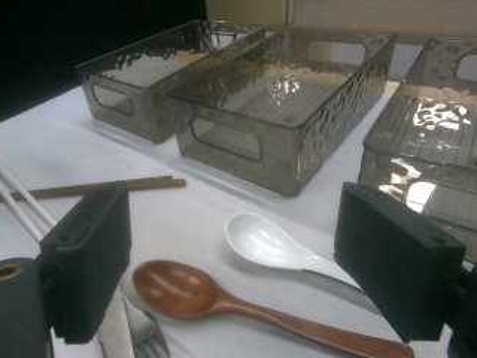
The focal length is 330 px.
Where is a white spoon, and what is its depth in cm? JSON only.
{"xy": [258, 239], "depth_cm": 25.6}
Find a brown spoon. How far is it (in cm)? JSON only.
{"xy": [176, 288], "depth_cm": 22.4}
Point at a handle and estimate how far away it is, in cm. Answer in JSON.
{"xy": [321, 334], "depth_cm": 19.8}
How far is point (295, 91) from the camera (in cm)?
47.3
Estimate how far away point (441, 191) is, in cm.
21.0
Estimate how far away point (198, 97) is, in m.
0.38
